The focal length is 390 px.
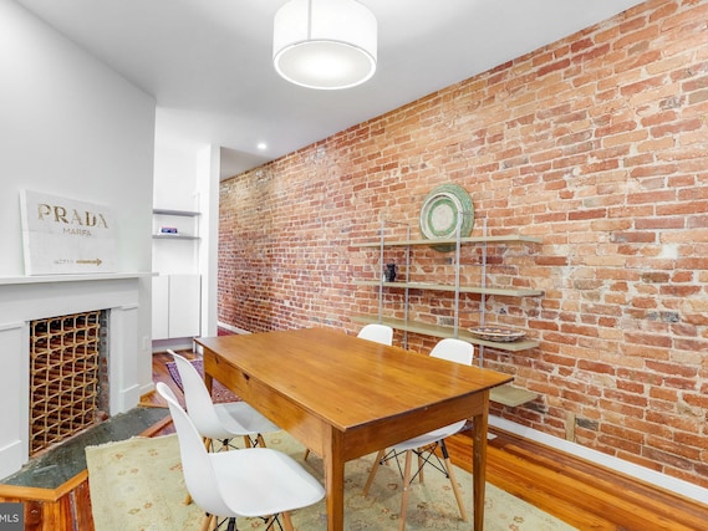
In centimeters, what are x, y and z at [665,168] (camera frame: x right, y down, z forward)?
(171, -54, 223)

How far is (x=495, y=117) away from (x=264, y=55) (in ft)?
5.81

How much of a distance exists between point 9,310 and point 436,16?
121 inches

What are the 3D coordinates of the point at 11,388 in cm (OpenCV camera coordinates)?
(-200, 72, 217)

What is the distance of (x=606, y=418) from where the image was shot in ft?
7.96

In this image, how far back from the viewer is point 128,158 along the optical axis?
10.6 ft

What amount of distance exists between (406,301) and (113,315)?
8.12 feet

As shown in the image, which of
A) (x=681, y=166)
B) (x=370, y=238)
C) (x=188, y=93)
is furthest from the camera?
(x=370, y=238)

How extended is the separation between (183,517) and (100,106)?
2.91 meters

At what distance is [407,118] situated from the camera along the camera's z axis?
11.9 feet

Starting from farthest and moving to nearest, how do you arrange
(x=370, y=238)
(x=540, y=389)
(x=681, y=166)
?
1. (x=370, y=238)
2. (x=540, y=389)
3. (x=681, y=166)

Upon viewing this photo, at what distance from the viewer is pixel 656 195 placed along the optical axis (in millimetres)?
2255

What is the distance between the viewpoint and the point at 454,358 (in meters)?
2.18

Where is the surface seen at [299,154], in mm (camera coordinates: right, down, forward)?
(-721, -1442, 5034)

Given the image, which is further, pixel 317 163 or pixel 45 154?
pixel 317 163

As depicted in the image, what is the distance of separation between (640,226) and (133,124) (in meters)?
3.81

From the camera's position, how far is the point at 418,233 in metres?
3.53

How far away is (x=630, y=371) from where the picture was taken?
92.3 inches

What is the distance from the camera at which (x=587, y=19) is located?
2.44m

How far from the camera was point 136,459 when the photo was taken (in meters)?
2.36

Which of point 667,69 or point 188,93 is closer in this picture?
point 667,69

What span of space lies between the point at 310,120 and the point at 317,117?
0.11m
